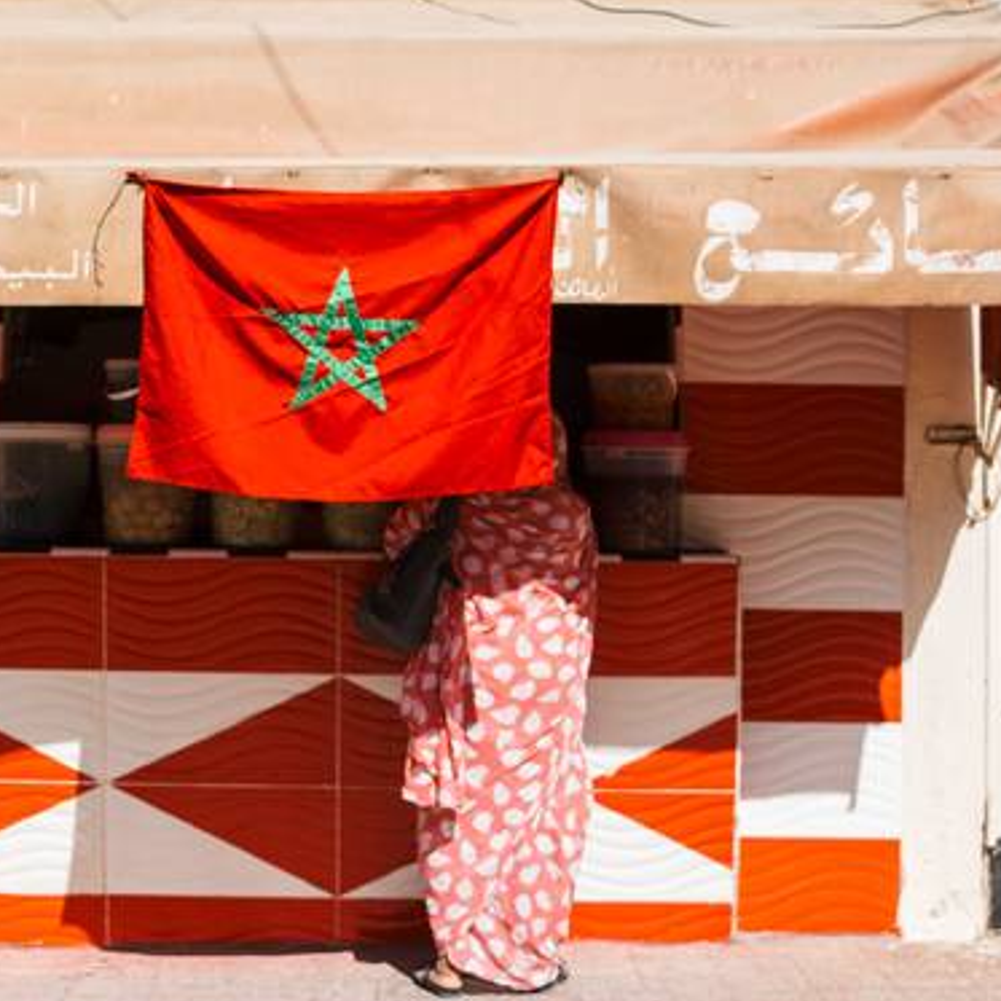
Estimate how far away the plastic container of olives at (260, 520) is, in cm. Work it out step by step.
Edges: (210, 521), (297, 530)
Actual size ≈ 31.1 cm
Apparent size = √((297 - 210)² + (530 - 521)²) = 87 px
Focal length ≈ 1770 px
Distance from the camera = focal length × actual size / apparent size = 1770 × 31.1 / 87 = 632.7 cm
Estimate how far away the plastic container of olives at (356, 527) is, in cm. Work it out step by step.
Edges: (320, 526), (388, 526)
Actual size ≈ 23.9 cm
Apparent size = 388 - 320 = 68 px
Distance from the camera = focal length × actual size / apparent size = 1770 × 23.9 / 68 = 622.1 cm
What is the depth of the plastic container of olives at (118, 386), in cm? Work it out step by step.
Edges: (121, 357), (119, 423)
Actual size ≈ 23.3 cm
Apparent size = √((121 - 119)² + (423 - 357)²) = 66 px
Distance from the camera = focal length × actual size / apparent size = 1770 × 23.3 / 66 = 624.9 cm
